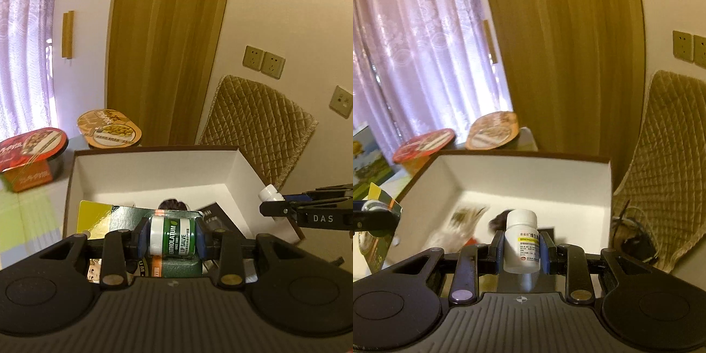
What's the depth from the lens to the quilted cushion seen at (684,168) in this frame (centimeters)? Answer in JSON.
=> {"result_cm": 45.0}
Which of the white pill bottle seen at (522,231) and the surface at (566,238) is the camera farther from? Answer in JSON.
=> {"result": "surface at (566,238)"}
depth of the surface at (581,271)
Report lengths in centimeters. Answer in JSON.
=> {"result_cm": 7.1}
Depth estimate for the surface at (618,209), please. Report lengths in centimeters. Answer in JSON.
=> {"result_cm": 74.7}
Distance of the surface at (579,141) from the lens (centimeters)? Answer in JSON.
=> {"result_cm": 72.4}
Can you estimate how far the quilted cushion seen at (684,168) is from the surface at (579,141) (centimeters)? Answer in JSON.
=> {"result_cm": 38.8}
